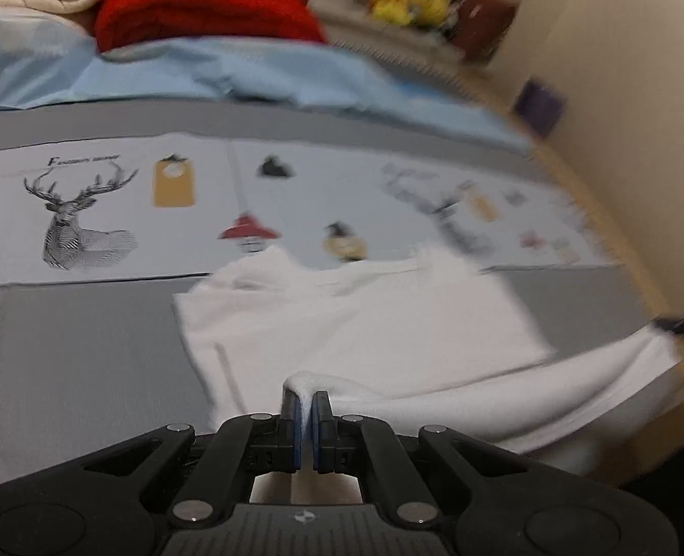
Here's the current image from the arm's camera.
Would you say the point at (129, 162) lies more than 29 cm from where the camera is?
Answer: yep
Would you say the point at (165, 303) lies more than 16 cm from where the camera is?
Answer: yep
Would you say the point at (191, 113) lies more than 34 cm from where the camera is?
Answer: yep
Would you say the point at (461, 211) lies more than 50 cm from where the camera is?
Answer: yep
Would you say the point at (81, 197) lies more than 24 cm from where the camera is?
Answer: yep
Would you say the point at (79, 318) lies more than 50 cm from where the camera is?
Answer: nope
